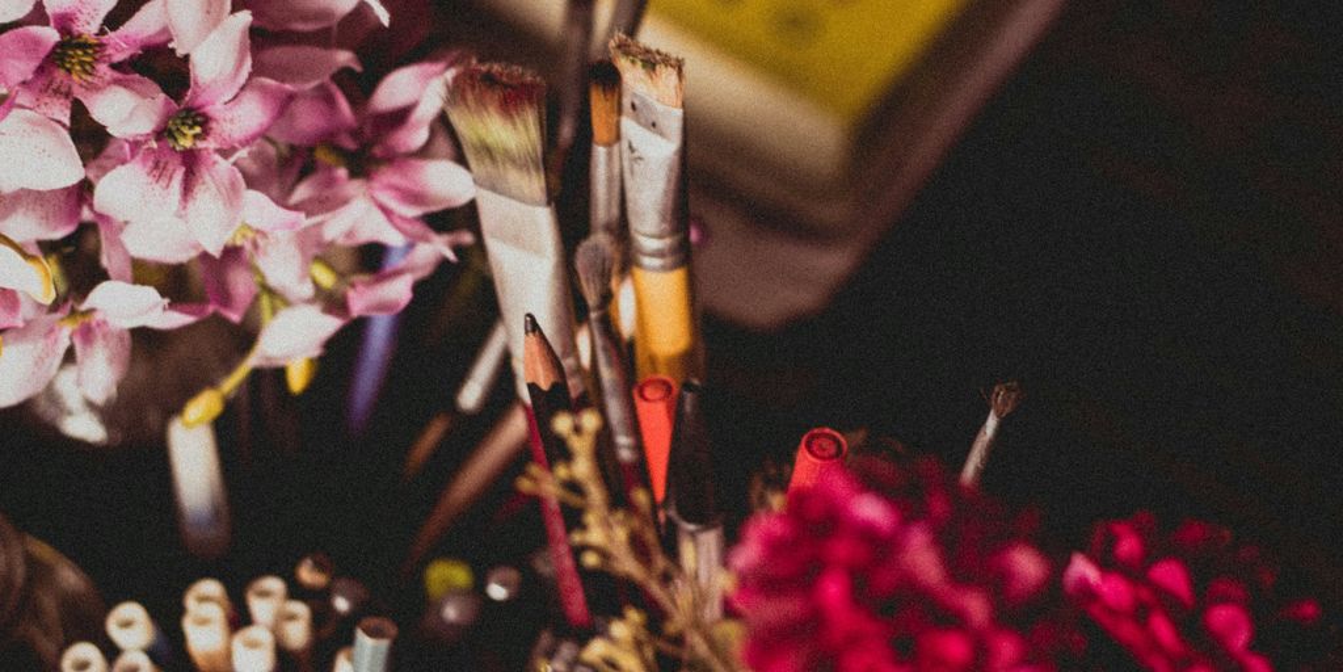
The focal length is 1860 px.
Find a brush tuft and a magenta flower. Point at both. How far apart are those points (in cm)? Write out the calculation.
Brush tuft: at (501, 127), depth ≈ 37.2 cm
Magenta flower: at (193, 147), depth ≈ 37.9 cm
Gap across the image ≈ 6.3 cm
Depth gap = 37.9 - 37.2 = 0.7 cm
Straight-line distance = √(gap across the image² + depth gap²) = √(6.3² + 0.7²) = 6.3 cm
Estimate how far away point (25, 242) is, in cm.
38.7
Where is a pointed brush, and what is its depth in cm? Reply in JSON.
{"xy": [611, 361], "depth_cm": 40.2}
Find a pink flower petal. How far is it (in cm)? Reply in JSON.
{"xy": [303, 63], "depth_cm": 39.6}
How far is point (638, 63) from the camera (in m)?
0.36
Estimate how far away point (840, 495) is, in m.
0.32
